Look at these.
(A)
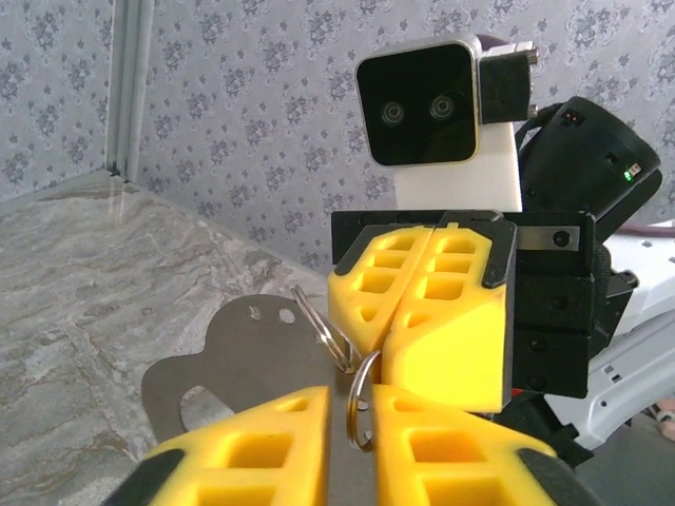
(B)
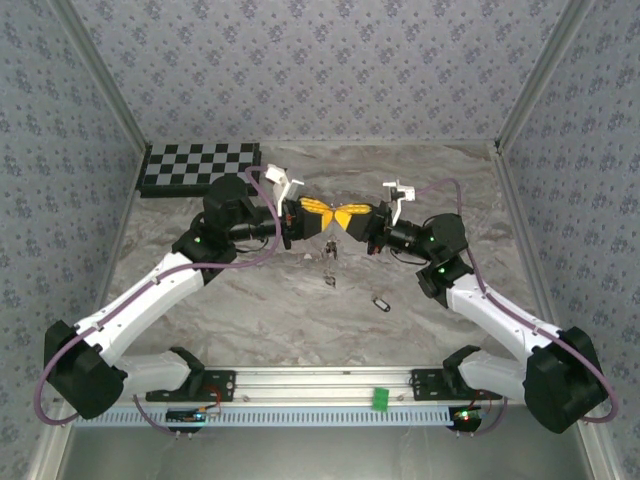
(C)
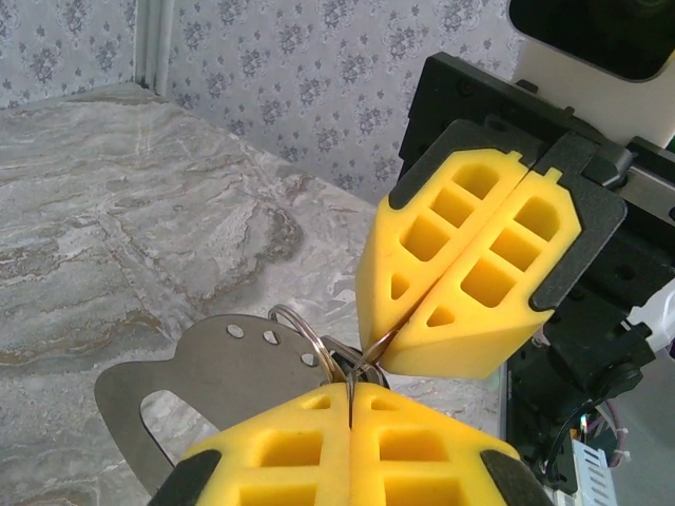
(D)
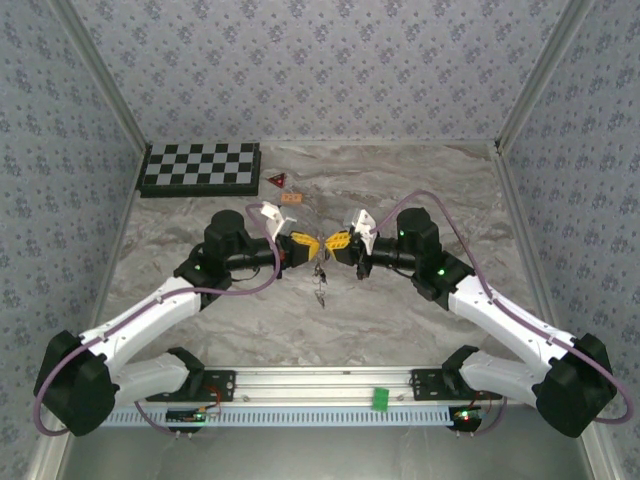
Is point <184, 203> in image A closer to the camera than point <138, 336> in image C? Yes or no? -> No
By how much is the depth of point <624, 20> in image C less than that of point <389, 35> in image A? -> 0.505 m
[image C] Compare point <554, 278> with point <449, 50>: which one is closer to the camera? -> Point <554, 278>
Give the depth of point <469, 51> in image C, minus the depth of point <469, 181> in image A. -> 0.443 m
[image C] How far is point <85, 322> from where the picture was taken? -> 0.356 m
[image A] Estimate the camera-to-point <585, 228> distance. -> 0.149 m
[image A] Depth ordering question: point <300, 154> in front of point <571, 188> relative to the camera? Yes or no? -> No
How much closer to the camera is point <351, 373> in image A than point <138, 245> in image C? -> 0.342 m
